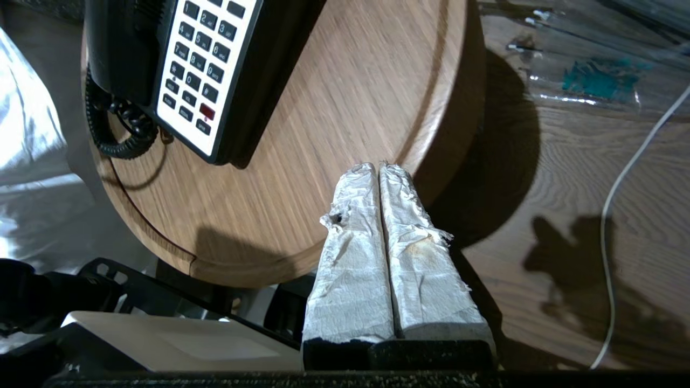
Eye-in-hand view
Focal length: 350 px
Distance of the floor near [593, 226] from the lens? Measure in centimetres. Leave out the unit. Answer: 67.1
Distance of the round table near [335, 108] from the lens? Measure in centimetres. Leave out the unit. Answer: 25.1
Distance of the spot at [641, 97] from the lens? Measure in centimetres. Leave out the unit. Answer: 58.7
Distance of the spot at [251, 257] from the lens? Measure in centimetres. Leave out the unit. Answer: 29.2
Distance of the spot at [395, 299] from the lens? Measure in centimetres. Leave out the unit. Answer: 7.7
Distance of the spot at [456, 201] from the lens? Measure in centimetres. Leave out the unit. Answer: 79.1
